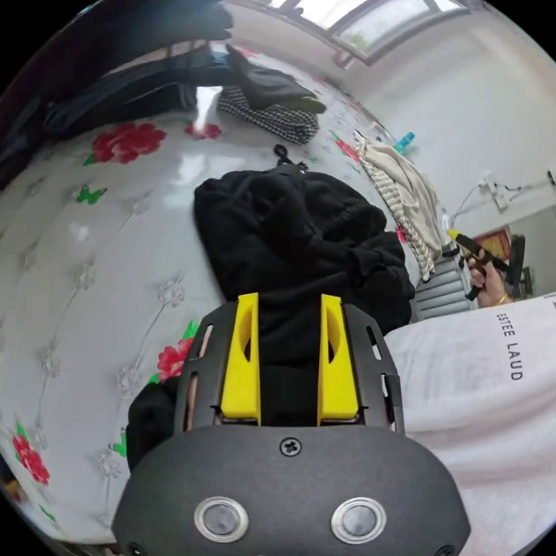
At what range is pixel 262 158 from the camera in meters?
0.47

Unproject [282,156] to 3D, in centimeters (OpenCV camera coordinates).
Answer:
(0.6, -34.7, 49.8)

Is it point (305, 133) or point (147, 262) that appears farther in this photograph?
point (305, 133)

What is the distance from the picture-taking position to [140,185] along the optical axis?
29.0 centimetres

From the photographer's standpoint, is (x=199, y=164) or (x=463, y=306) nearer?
(x=199, y=164)

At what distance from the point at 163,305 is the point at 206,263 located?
94 millimetres

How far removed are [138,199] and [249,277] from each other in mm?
246

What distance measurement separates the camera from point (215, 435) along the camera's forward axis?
0.04 metres

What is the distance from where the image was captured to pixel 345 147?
80.1 centimetres

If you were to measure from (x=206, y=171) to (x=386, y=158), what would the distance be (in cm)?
102.1

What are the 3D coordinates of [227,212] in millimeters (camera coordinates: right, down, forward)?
(-85, -110, 315)

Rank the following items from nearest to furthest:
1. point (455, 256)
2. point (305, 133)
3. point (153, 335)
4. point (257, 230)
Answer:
point (153, 335) → point (257, 230) → point (305, 133) → point (455, 256)

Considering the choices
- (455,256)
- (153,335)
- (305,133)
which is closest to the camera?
(153,335)

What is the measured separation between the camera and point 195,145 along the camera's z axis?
37.7 centimetres

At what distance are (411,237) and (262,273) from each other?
816mm

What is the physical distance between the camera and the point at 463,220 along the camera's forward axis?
1.40 metres

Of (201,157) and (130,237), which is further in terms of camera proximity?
(201,157)

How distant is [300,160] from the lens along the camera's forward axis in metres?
0.55

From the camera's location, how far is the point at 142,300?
243 millimetres

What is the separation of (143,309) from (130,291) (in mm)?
34

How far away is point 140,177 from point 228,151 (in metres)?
0.22

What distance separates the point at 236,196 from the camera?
324mm

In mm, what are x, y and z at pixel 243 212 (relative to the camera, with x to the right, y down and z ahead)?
(-61, -113, 327)
